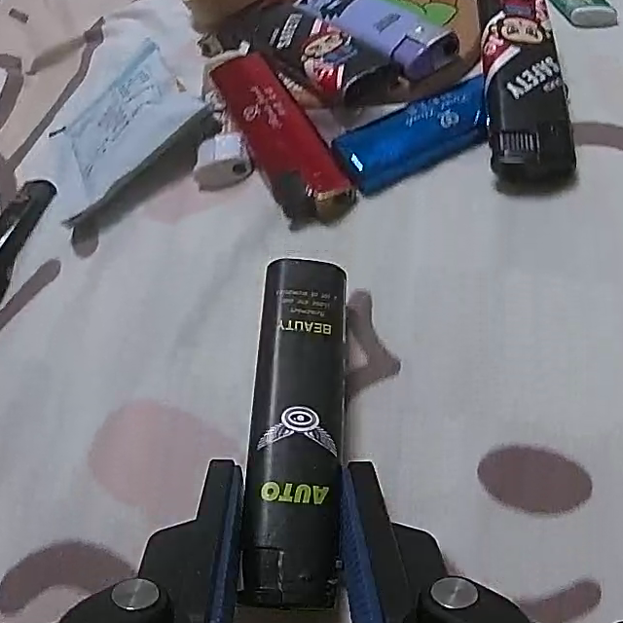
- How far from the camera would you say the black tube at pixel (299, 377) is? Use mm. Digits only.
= 122
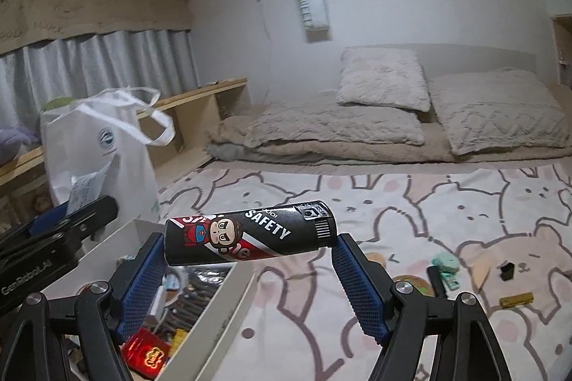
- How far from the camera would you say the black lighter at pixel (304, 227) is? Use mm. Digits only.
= 109
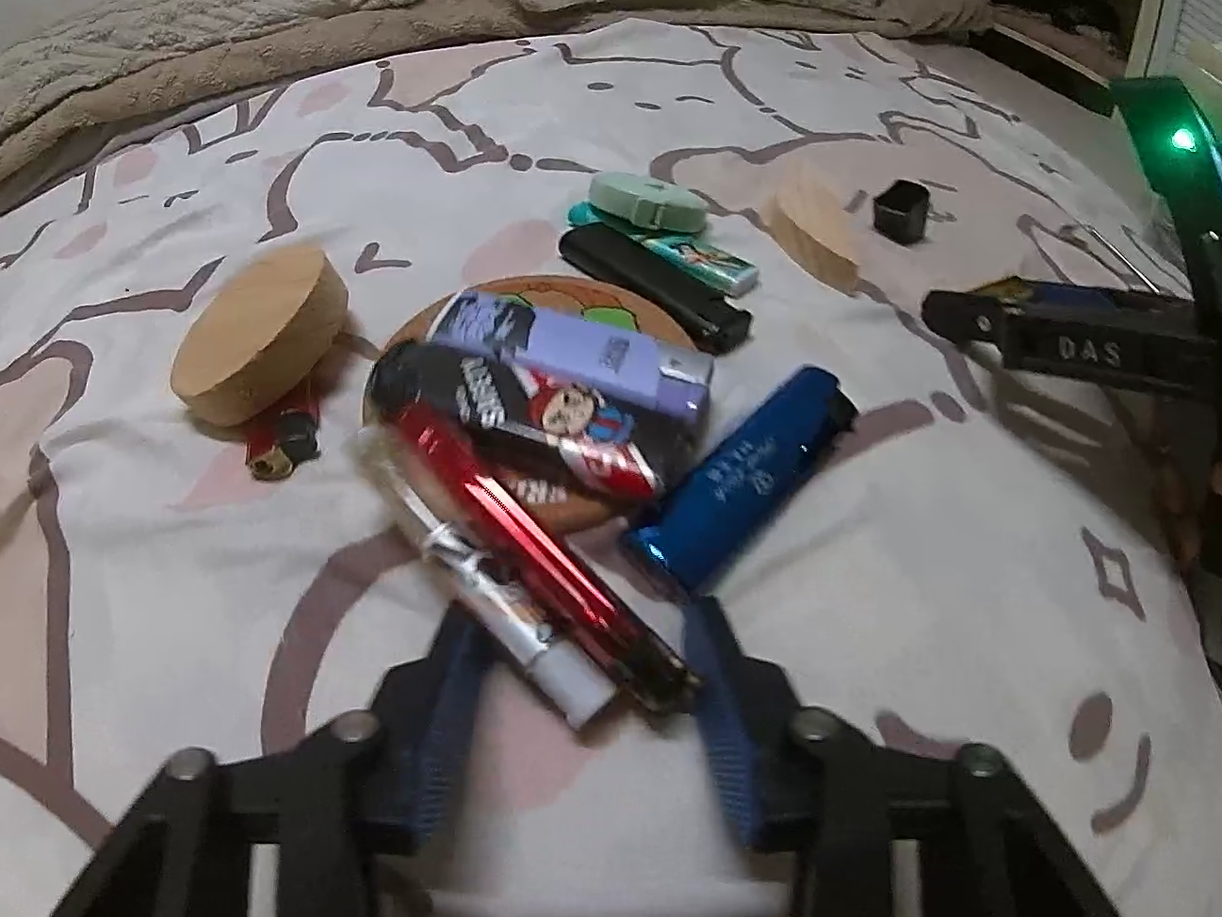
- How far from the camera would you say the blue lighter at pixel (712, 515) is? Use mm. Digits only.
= 126
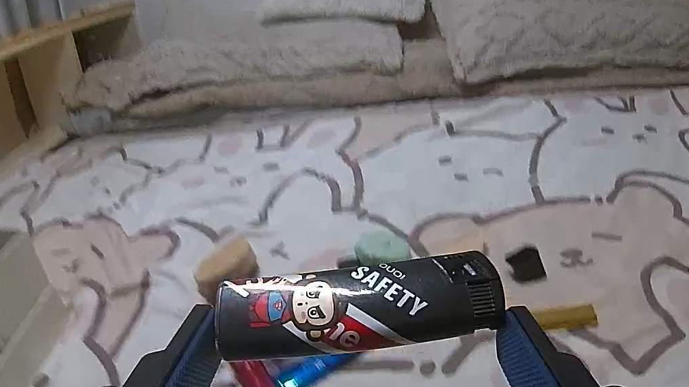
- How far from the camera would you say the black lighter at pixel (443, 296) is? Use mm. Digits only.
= 109
